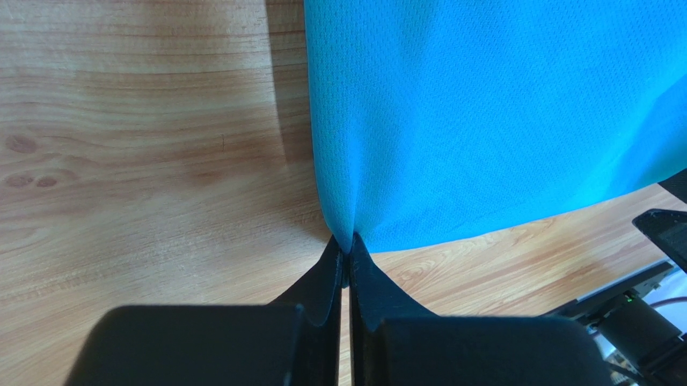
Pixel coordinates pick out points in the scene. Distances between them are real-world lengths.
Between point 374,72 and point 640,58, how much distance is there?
0.416 ft

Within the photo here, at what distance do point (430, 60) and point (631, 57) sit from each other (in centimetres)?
10.2

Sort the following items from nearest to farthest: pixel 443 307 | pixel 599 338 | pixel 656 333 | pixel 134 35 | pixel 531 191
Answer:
pixel 134 35
pixel 531 191
pixel 443 307
pixel 656 333
pixel 599 338

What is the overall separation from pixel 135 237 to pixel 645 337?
49.7 centimetres

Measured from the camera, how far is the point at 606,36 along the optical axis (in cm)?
13.4

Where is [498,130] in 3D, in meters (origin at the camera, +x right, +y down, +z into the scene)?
(0.062, -0.027, 0.143)

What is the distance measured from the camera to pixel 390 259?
0.590 ft

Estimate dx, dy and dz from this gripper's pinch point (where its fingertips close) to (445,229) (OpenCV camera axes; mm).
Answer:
(48, -3, 20)

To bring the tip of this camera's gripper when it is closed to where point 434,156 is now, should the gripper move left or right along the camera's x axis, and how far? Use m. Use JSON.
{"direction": "right", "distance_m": 0.034}

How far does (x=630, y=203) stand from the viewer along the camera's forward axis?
27.0cm

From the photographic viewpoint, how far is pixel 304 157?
0.119 m

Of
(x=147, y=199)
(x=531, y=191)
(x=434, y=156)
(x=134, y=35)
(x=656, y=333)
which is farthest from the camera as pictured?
(x=656, y=333)

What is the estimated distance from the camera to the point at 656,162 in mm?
205

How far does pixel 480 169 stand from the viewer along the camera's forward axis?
0.153 meters

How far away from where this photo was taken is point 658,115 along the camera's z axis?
0.181 meters

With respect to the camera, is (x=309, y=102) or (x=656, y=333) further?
(x=656, y=333)

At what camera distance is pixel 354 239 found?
0.438ft

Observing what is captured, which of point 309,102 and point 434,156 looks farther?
point 434,156

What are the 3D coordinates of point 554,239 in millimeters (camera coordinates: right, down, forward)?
(150, 32, 252)

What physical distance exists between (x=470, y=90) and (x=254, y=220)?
0.090m

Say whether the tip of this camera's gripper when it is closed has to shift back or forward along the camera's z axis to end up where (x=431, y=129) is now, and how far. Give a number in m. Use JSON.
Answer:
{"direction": "back", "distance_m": 0.022}

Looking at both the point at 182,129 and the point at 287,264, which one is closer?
the point at 182,129

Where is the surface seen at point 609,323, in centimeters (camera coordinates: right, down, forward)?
(30.6, 14.8, 40.3)

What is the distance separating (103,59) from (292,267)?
0.330 feet

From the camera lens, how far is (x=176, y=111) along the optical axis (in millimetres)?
92

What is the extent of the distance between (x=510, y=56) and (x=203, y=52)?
3.91 inches

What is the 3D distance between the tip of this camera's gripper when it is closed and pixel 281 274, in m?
0.032
